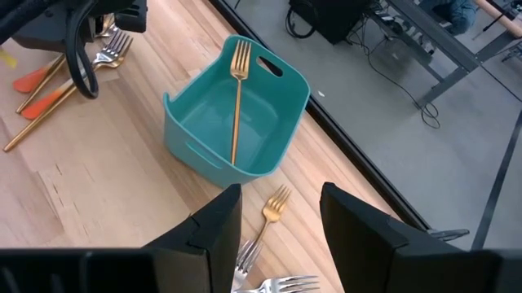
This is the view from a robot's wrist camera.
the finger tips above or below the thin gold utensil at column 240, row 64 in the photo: below
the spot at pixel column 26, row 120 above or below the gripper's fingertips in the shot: above
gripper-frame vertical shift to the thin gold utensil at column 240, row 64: up: 3.4 centimetres
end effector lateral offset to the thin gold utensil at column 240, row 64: left: 3.9 centimetres
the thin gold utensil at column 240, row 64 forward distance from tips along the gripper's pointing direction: 31.8 centimetres
